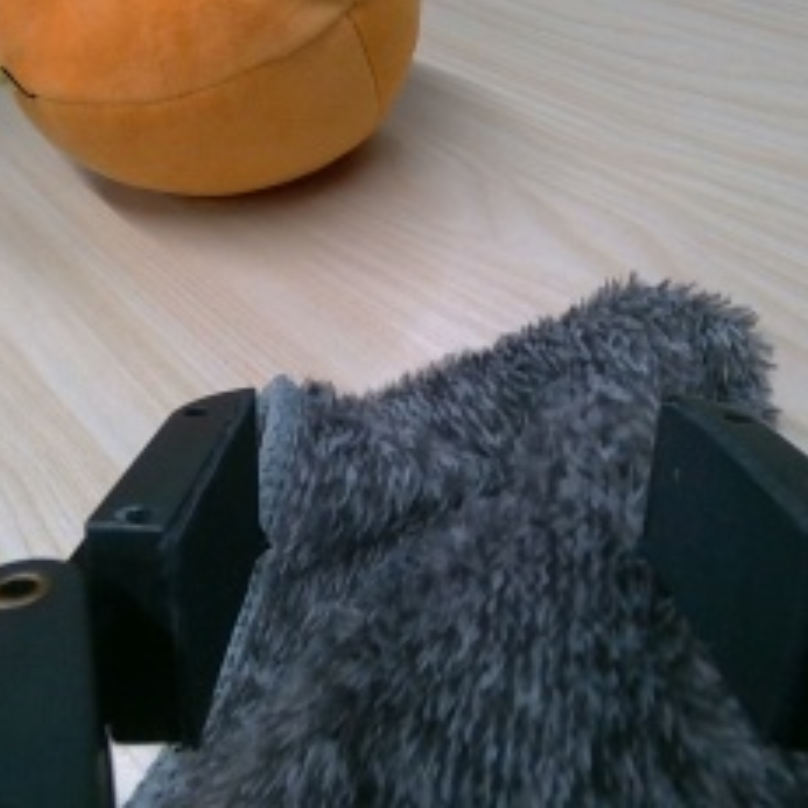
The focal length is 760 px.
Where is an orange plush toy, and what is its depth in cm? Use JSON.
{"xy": [204, 78], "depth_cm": 20.3}
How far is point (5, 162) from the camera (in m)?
0.295
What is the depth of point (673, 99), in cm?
27.3
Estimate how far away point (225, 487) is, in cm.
8.5
